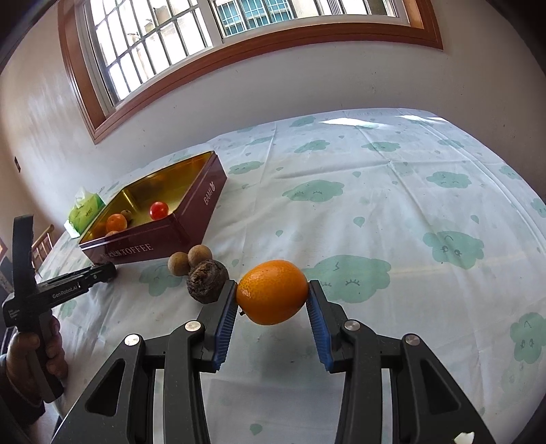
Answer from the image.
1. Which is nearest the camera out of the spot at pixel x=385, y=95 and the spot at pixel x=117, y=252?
spot at pixel x=117, y=252
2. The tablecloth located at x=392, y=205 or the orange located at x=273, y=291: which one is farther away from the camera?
tablecloth
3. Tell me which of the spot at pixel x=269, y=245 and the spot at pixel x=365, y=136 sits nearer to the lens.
spot at pixel x=269, y=245
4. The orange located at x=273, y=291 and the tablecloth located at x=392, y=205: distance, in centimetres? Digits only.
16
